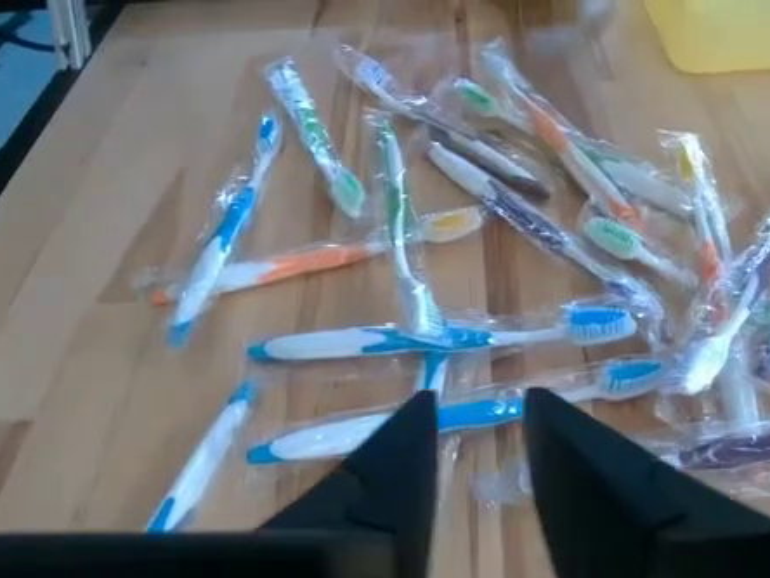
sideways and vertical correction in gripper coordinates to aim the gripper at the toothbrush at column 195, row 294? The alignment correction needed for the toothbrush at column 195, row 294 in the gripper frame is 13.4 cm to the left and 3.6 cm down.
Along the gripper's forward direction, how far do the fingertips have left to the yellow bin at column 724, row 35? I'd say 30.8 cm.
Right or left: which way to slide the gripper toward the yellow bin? Easy: right.
